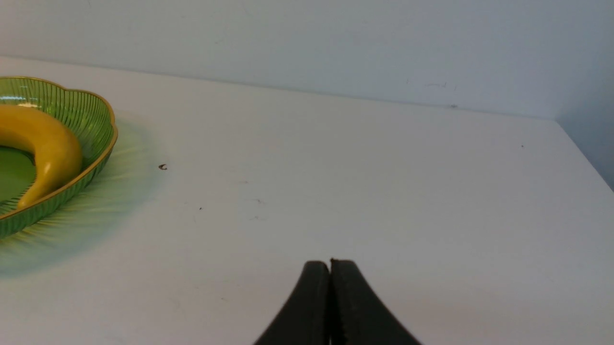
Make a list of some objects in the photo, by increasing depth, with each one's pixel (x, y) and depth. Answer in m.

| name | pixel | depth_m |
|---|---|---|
| yellow banana | [56, 152] | 0.349 |
| green bowl | [87, 114] | 0.420 |

